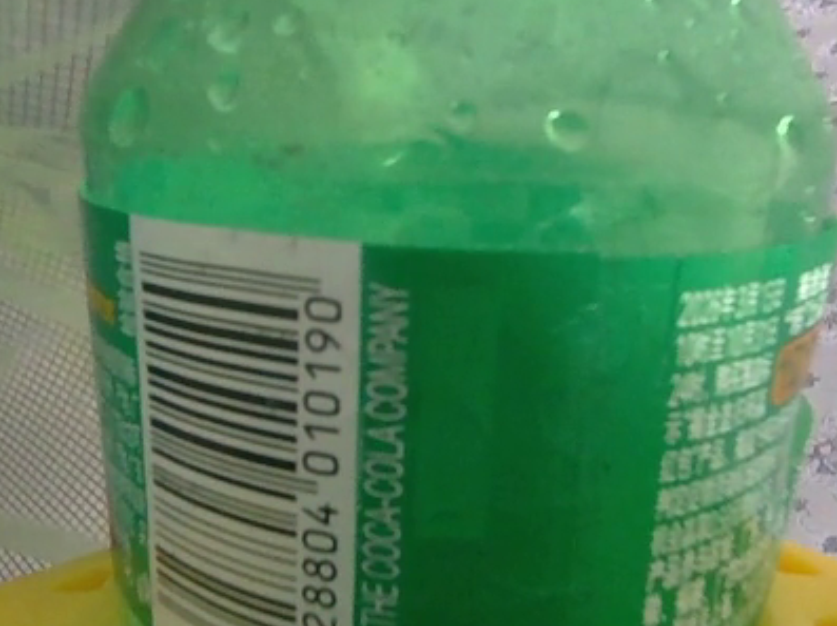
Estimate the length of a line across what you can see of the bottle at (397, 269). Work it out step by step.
Actual size ~ 5.7 cm
Edge pixels: (89, 269), (829, 269)
Size in the image = 829 - 89 = 740 px
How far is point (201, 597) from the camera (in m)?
0.062
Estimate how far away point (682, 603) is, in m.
0.061
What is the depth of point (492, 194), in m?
0.053
